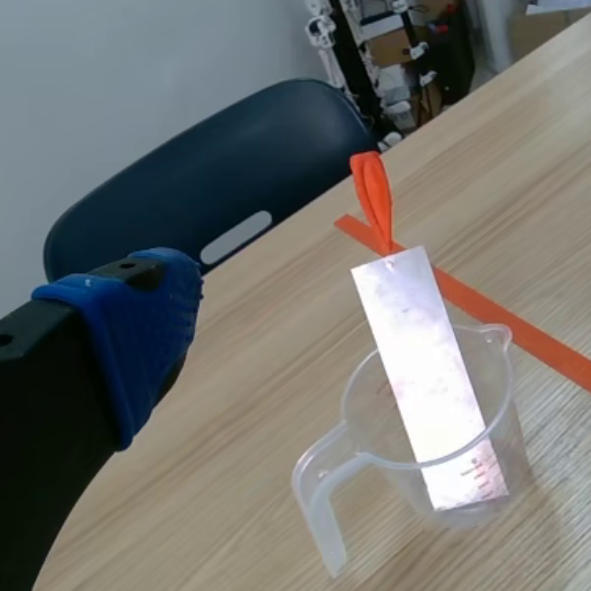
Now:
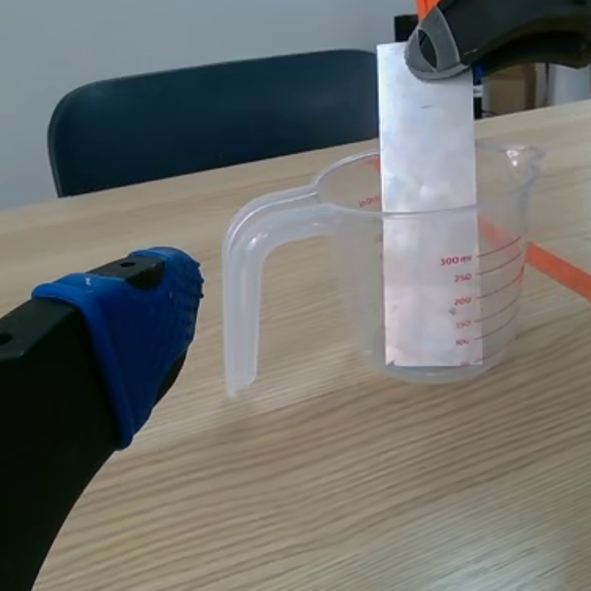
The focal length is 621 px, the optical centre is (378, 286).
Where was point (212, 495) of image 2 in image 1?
out of view
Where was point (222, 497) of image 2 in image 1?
out of view
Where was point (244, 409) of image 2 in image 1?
[347, 582]
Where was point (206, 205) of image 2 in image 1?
[223, 329]
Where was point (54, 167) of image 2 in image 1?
hidden
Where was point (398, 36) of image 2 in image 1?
out of view
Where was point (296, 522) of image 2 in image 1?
out of view
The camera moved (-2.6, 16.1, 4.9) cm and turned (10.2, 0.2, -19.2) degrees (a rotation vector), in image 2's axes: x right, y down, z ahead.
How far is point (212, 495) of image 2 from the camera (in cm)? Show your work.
Same point in image 1: out of view, so can't triangulate
Depth ~ 22.7 cm
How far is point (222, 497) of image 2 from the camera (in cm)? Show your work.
Same point in image 1: out of view, so can't triangulate
Depth ~ 22.6 cm
